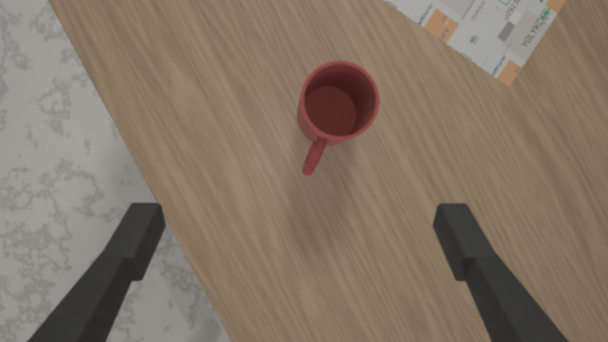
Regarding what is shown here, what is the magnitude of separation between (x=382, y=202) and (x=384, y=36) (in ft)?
0.597

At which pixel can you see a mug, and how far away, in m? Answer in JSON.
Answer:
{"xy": [335, 107], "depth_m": 0.417}

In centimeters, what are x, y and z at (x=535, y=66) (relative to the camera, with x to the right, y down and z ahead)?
(25.8, -11.6, 43.2)

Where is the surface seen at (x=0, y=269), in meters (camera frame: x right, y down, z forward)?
(-0.974, 0.316, 1.238)

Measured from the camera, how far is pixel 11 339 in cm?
124.3

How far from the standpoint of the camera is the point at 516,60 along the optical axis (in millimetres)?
430

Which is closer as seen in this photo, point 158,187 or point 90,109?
point 158,187

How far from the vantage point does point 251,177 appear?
1.370ft

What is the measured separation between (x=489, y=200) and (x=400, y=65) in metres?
0.179

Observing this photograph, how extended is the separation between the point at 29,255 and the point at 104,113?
519 millimetres

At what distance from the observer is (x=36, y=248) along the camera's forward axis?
4.078ft

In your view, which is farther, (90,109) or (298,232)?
(90,109)

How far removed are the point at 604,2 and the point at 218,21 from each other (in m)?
0.431

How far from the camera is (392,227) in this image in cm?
42.6

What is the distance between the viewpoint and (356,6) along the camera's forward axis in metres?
0.421

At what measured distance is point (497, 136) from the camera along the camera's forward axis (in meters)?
0.430

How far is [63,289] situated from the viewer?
1.249 m
